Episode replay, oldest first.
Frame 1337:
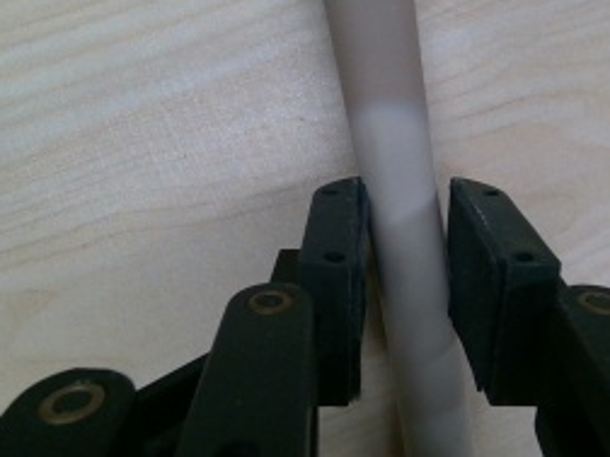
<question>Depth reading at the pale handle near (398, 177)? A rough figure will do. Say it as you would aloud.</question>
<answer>nine centimetres</answer>
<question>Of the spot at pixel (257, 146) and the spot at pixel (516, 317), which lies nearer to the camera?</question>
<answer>the spot at pixel (516, 317)</answer>
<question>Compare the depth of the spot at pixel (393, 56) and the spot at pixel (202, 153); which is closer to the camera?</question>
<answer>the spot at pixel (393, 56)</answer>
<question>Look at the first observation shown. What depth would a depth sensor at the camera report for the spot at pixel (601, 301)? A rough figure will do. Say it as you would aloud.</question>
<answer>seven centimetres</answer>
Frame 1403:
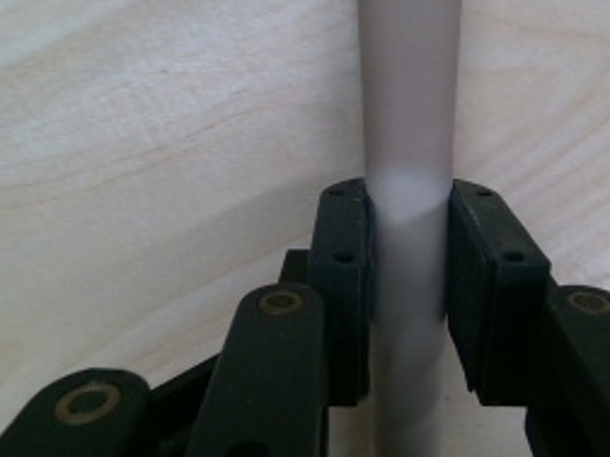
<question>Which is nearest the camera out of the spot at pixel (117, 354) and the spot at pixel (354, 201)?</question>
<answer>the spot at pixel (354, 201)</answer>
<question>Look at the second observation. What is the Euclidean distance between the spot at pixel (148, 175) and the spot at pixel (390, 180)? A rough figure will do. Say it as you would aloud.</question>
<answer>five centimetres</answer>
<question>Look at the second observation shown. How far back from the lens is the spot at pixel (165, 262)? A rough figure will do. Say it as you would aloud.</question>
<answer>twelve centimetres</answer>
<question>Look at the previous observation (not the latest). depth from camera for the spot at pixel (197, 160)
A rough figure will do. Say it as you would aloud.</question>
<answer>twelve centimetres</answer>
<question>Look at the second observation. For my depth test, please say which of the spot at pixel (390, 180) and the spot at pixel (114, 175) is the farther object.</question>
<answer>the spot at pixel (114, 175)</answer>
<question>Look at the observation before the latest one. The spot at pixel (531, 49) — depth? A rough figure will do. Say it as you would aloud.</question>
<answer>twelve centimetres</answer>
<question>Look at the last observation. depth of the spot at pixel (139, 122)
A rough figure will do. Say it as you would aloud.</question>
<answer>twelve centimetres</answer>
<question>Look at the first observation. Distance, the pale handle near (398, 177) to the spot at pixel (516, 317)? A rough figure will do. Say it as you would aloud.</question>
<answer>three centimetres</answer>
